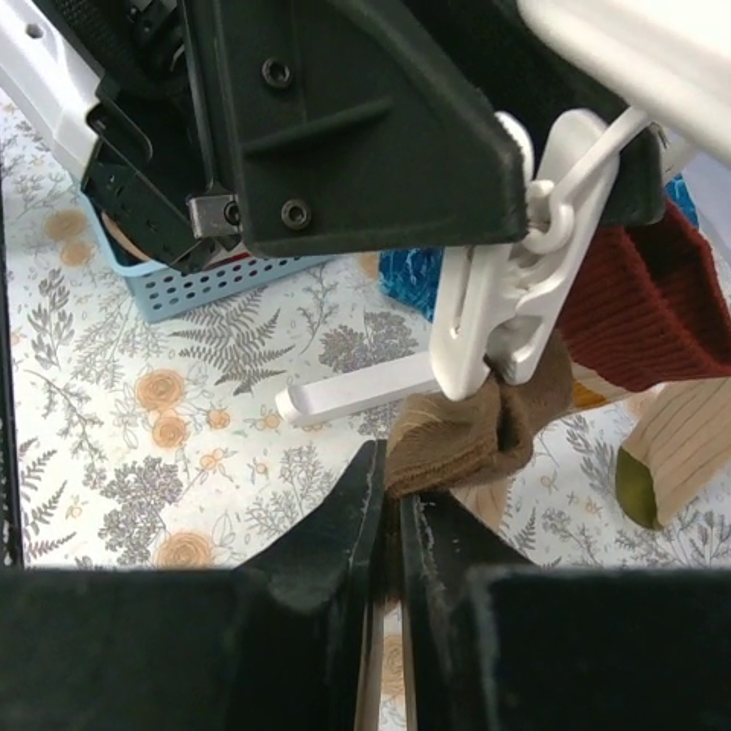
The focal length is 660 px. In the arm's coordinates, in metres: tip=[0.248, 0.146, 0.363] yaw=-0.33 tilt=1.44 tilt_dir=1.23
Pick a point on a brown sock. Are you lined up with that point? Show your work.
Brown sock: pixel (460, 442)
Where the gripper would land if it went straight down: (394, 454)
Gap right in the picture ≈ 0.009 m
Gap up in the picture ≈ -0.012 m
Picture right, in the arm's axes = (cos(yaw), sin(yaw)) = (cos(-0.33), sin(-0.33)) = (0.946, -0.324)
Picture up, in the arm's axes = (-sin(yaw), cos(yaw)) = (0.324, 0.946)
Move = gap right × picture right + gap up × picture up = 0.009 × (0.946, -0.324) + (-0.012) × (0.324, 0.946) = (0.005, -0.014) m
Target = tip + move = (0.248, 0.146) + (0.005, -0.014) = (0.253, 0.132) m
Length of the move = √(0.005² + (-0.014)²) = 0.015 m
Lined up (within 0.02 m)? 0.015 < 0.02, so yes
